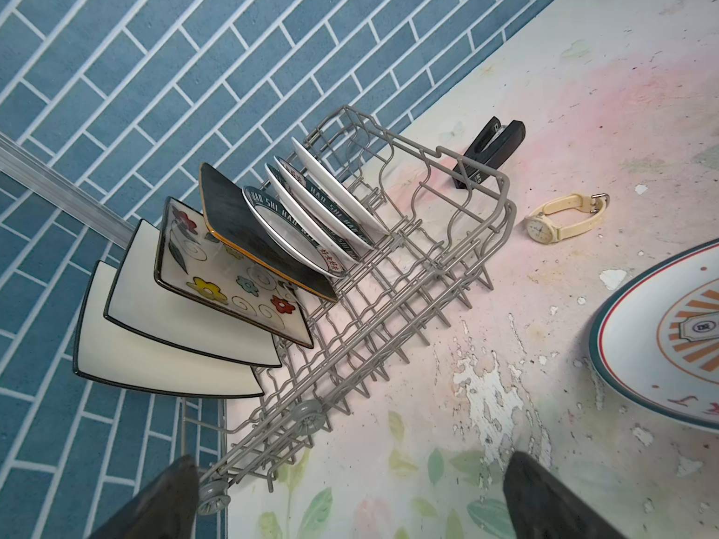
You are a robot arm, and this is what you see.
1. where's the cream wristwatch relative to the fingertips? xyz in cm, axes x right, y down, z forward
19.9, -9.6, 22.6
